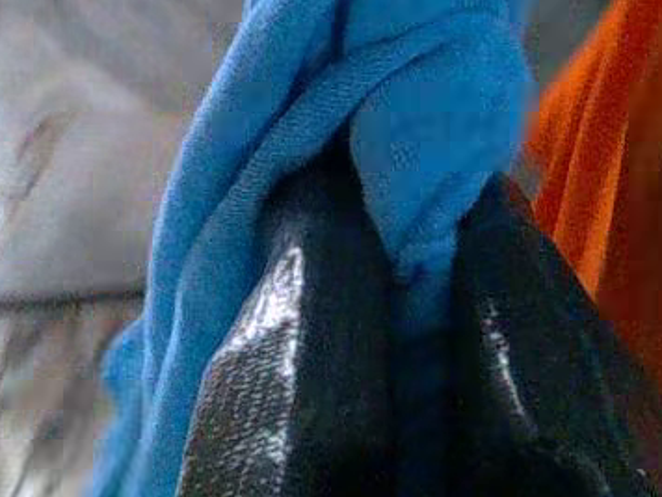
**Judge whether the twisted blue cloth near column 387, row 4 lies more than 200 mm away from the camera.
(1) Yes (2) No**
(2)

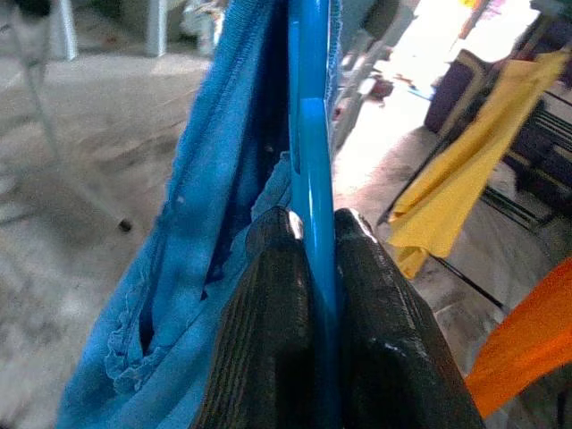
**Judge whether pixel column 236, row 117 lies more than 300 mm away from the camera.
(1) Yes (2) No**
(2)

